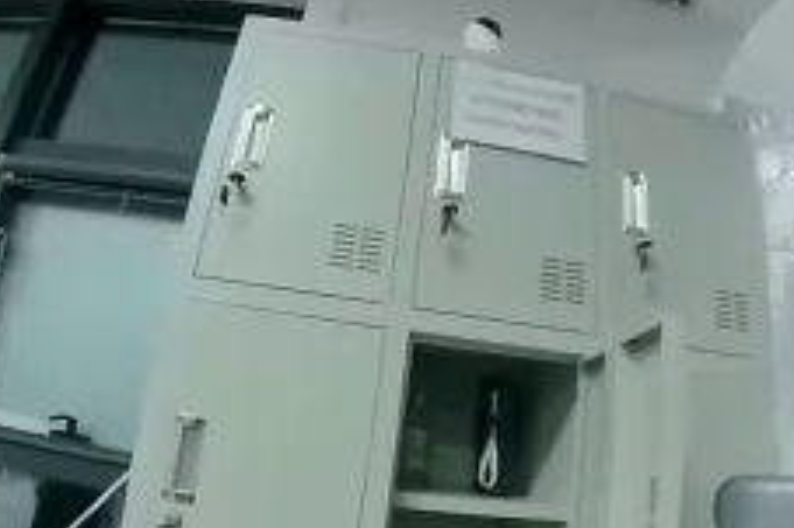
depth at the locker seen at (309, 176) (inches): 28
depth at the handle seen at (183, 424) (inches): 24
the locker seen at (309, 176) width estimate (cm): 26
